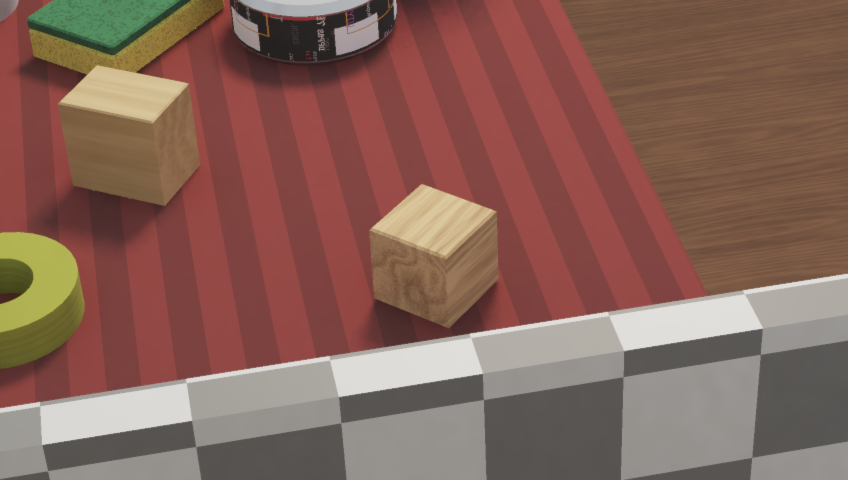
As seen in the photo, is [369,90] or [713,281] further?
[713,281]

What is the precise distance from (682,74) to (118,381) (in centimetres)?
146.2

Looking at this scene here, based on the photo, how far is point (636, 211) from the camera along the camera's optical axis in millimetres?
857

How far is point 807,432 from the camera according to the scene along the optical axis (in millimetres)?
650

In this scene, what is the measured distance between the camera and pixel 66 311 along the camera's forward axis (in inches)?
31.36

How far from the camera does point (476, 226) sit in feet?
2.591

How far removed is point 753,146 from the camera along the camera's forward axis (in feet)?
6.700

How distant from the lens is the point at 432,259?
0.779 metres

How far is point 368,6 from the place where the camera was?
3.135 ft

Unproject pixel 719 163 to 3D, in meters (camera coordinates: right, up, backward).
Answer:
(0.311, 0.080, -2.020)

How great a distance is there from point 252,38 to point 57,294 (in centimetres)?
22.0

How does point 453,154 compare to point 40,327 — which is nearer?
point 40,327

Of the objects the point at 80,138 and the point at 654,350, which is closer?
the point at 654,350

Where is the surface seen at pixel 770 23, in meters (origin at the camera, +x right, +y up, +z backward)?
(0.404, 0.252, -2.240)

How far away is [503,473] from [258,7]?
0.387 meters

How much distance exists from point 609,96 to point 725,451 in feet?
4.937

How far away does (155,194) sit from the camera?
0.872 m
